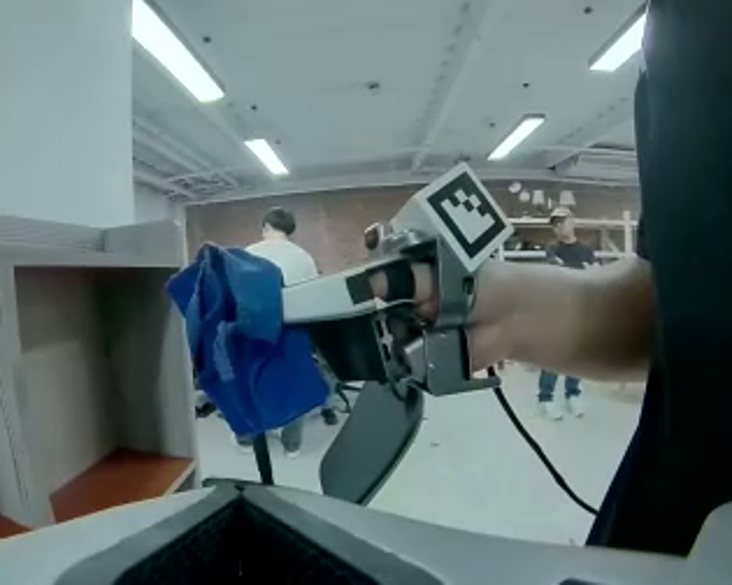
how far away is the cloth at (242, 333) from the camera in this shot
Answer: That's 18.6 centimetres.
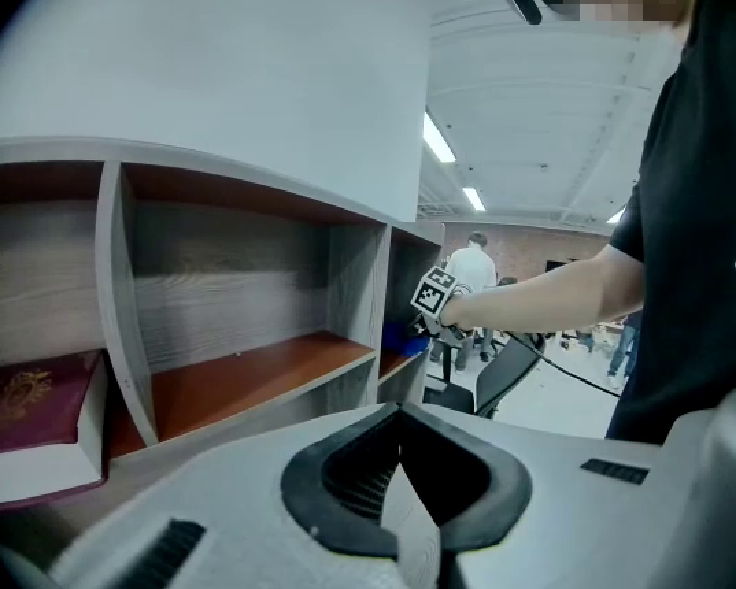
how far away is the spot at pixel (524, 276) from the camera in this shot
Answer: That's 382.9 centimetres.
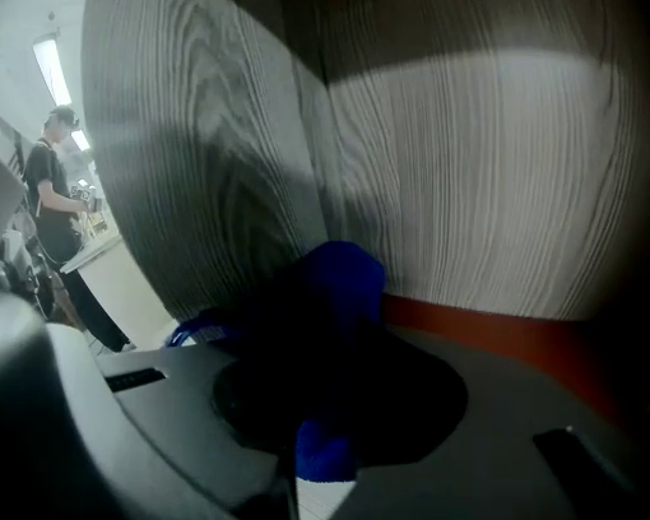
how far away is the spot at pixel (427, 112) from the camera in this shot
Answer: That's 8.1 centimetres.
